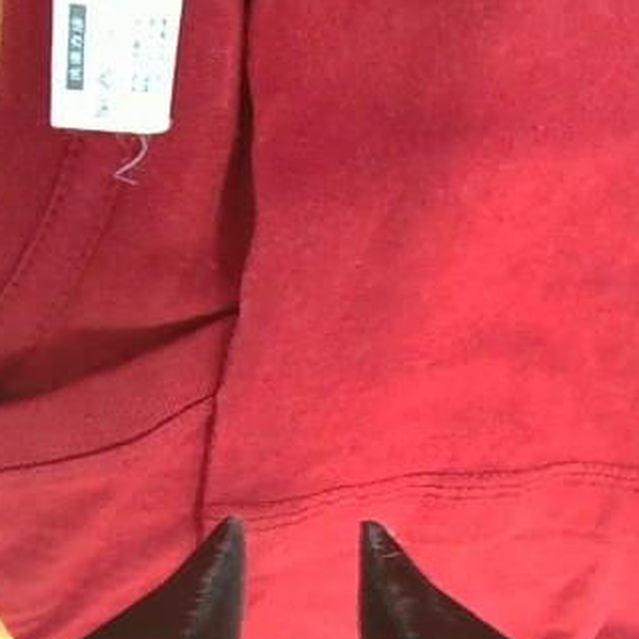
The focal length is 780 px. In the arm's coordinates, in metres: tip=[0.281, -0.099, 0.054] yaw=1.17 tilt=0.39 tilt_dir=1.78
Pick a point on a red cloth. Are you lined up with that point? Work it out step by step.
Red cloth: at (516, 258)
Spot straight below the gripper: (245, 425)
Gap right in the image ≈ 0.065 m
Gap up in the image ≈ 0.032 m
Image right, in the arm's axes = (cos(yaw), sin(yaw)) = (cos(1.17), sin(1.17)) = (0.390, 0.921)
Image up, in the arm's axes = (-sin(yaw), cos(yaw)) = (-0.921, 0.390)
Move = gap right * image right + gap up * image up = 0.065 * (0.390, 0.921) + 0.032 * (-0.921, 0.390) = (-0.004, 0.072) m
New position = tip + move = (0.281, -0.099) + (-0.004, 0.072) = (0.277, -0.027) m
Length of the move = sqrt((-0.004)^2 + 0.072^2) = 0.072 m
Lined up (within 0.02 m)? 0.072 >= 0.02, so no
